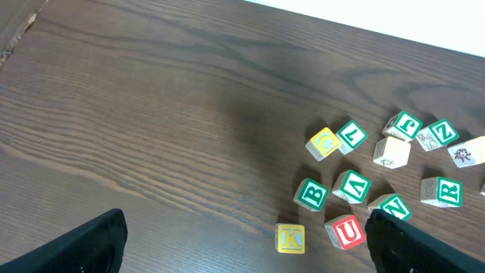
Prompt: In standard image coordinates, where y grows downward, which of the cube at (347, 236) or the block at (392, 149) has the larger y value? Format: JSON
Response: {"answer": "the cube"}

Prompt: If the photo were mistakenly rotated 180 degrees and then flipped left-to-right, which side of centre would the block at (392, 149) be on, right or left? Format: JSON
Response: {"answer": "right"}

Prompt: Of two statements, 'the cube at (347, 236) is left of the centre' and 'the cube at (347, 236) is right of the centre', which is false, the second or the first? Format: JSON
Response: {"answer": "the first"}

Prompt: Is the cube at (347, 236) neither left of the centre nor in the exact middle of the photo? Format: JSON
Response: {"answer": "yes"}

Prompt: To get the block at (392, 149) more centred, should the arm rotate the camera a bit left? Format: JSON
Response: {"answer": "no"}

